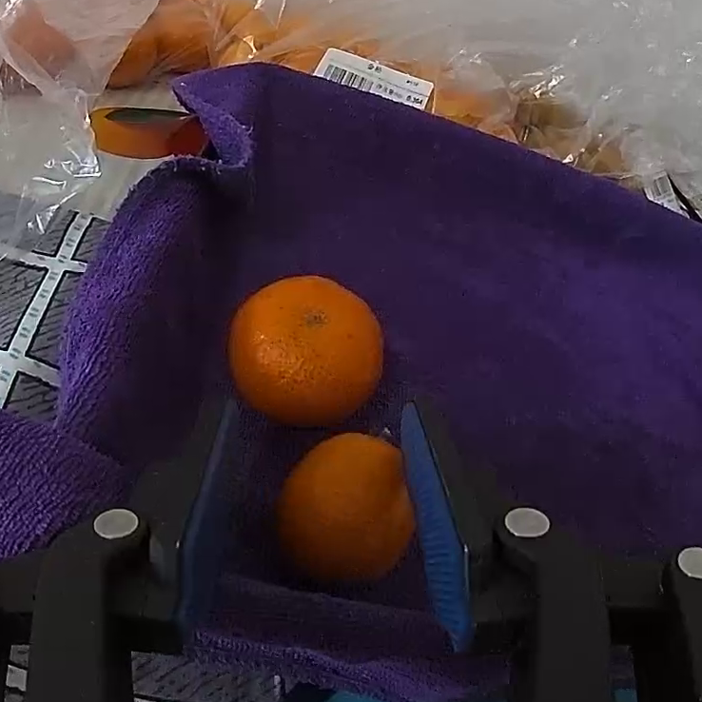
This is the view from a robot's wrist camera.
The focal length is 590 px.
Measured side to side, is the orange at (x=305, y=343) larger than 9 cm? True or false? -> False
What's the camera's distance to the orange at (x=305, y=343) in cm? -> 14.2
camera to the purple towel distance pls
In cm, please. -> 21.5
